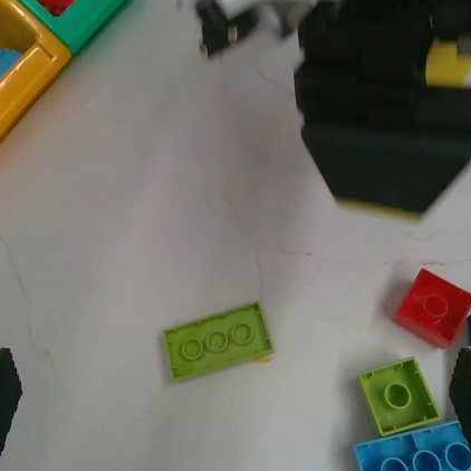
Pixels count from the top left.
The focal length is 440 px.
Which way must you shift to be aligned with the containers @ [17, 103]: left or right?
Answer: Left
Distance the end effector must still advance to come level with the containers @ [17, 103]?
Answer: About 30.1cm
